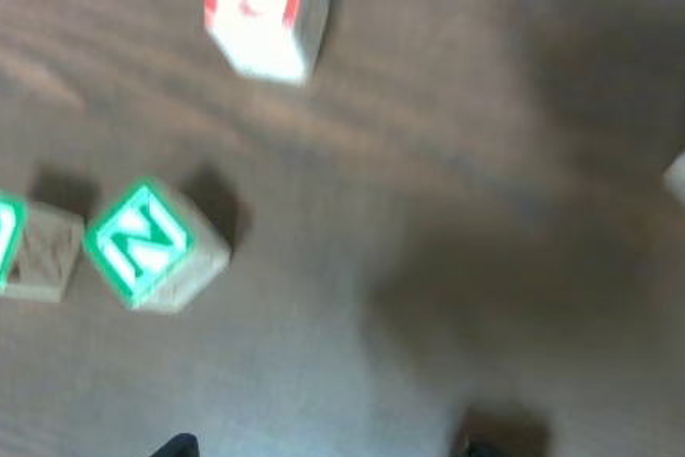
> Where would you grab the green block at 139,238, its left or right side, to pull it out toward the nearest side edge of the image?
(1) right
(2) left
2
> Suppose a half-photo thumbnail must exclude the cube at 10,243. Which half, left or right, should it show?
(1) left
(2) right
2
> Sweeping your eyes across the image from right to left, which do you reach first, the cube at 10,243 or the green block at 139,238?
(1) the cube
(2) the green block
2
